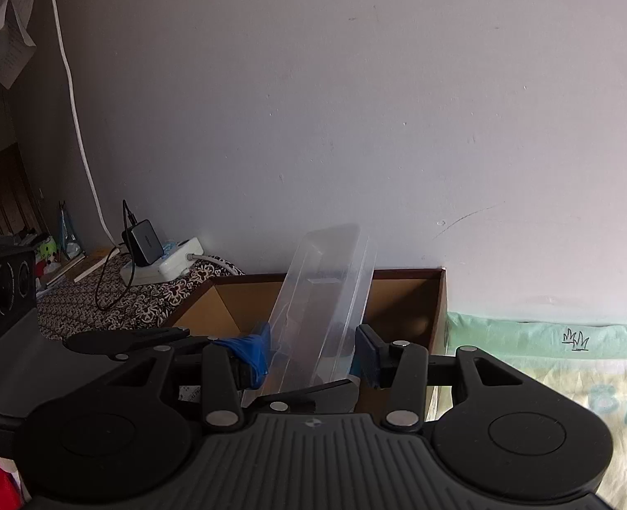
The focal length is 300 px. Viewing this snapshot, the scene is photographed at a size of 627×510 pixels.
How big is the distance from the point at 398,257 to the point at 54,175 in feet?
4.99

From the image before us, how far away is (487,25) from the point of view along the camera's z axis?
0.15 m

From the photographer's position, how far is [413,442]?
0.05m

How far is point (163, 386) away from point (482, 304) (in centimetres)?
29.9

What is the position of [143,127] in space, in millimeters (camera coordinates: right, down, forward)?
(-292, -219, 436)

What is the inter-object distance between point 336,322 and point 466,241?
0.17 meters

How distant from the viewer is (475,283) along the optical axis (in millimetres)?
272

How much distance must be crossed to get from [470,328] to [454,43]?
0.27m

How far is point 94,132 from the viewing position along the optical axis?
1.827 feet

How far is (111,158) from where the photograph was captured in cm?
55.9

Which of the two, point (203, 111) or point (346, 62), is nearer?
point (346, 62)

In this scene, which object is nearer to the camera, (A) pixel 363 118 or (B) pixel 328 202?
(A) pixel 363 118

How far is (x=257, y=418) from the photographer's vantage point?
56 millimetres

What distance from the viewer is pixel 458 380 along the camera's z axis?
74mm

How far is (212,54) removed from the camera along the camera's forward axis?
292 mm

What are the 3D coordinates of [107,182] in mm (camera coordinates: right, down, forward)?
(-515, -180, 628)

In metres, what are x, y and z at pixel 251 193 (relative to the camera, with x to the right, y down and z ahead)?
(-0.078, -0.077, 0.375)

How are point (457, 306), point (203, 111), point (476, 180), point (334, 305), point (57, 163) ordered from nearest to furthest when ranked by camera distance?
1. point (334, 305)
2. point (476, 180)
3. point (457, 306)
4. point (203, 111)
5. point (57, 163)

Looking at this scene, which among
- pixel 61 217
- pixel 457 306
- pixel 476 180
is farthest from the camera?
pixel 61 217

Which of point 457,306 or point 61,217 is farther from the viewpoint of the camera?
point 61,217

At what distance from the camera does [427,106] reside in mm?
216

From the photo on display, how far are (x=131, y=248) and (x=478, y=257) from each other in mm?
467

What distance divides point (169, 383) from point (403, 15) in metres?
0.27
